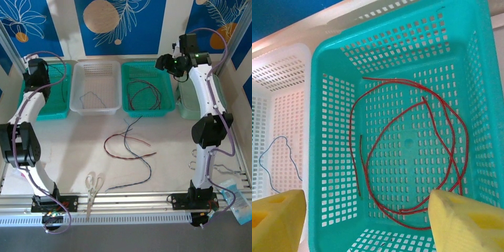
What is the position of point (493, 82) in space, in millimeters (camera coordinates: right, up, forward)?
(122, 46, 225)

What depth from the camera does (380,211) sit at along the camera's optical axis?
0.362 meters

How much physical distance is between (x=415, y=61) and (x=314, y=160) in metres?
0.239

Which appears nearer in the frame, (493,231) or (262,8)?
(493,231)

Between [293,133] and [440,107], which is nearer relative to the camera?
[440,107]

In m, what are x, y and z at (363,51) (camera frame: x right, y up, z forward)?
(-0.025, 0.126, 0.348)

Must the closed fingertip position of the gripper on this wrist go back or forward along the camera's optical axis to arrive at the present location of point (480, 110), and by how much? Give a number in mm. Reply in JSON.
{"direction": "forward", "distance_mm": 165}

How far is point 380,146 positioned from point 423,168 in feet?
0.282

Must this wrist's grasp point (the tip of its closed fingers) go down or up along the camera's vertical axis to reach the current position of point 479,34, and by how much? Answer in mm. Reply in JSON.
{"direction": "up", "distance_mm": 137}

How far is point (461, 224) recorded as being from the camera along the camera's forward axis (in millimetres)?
66

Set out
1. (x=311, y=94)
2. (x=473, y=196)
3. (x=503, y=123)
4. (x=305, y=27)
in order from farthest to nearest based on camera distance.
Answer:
(x=305, y=27) → (x=311, y=94) → (x=473, y=196) → (x=503, y=123)

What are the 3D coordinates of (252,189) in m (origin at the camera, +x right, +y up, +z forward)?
(-0.296, -0.149, 0.464)

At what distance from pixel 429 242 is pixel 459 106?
0.209m

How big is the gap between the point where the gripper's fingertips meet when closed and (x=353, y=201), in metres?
0.293

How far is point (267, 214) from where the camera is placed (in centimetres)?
6.8

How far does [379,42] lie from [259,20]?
0.210m

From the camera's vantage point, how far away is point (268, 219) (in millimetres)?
64

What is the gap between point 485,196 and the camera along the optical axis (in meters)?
0.268

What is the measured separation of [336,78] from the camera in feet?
1.224

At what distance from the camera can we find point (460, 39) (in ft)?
1.001

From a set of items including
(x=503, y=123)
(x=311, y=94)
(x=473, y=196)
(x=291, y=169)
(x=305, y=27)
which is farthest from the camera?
(x=291, y=169)

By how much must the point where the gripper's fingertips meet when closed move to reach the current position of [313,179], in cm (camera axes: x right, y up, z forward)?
(-9.5, -4.9, 21.6)

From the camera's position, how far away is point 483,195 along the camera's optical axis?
278 millimetres

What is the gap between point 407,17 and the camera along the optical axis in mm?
282

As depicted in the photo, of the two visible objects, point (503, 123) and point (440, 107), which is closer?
point (503, 123)

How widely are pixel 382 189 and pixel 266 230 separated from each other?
12.82 inches

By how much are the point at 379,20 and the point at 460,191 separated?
0.277 meters
